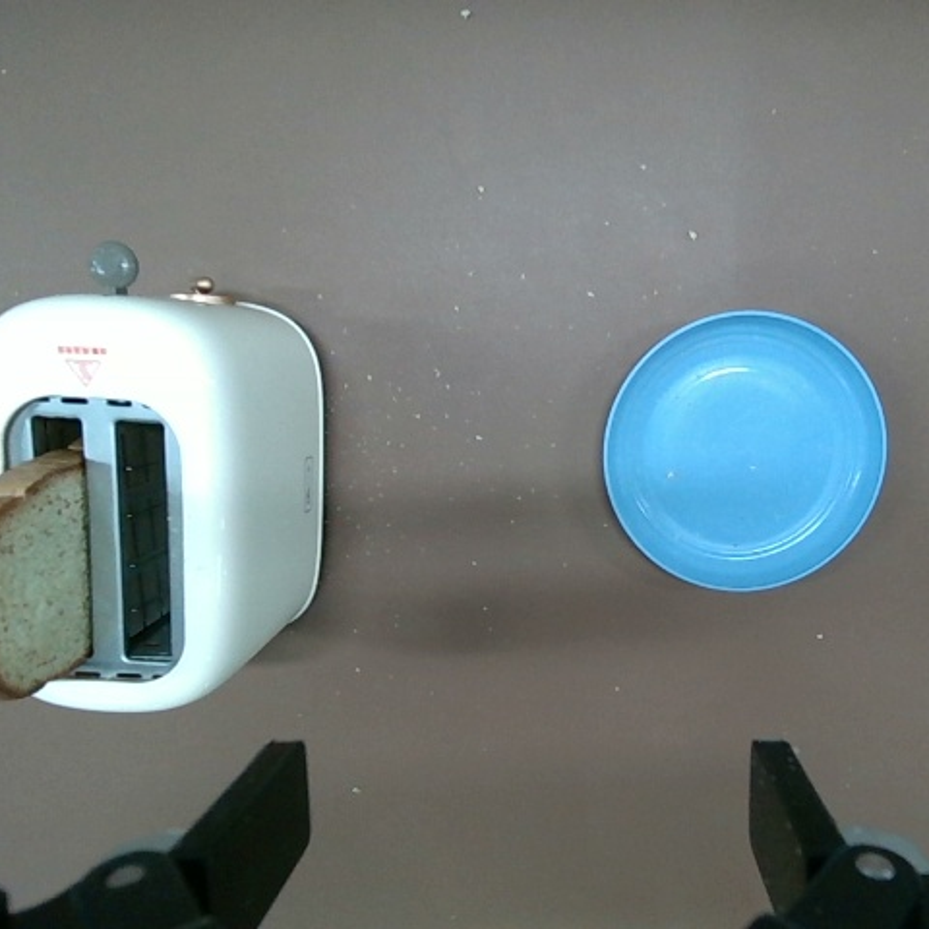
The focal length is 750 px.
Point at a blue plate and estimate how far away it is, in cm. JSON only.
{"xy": [748, 426], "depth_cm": 53.7}
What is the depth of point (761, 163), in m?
0.513
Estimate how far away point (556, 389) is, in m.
0.537
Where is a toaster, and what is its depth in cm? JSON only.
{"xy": [188, 395], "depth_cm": 37.3}
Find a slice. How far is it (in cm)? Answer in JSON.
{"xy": [20, 531], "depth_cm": 33.7}
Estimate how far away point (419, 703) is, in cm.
57.5
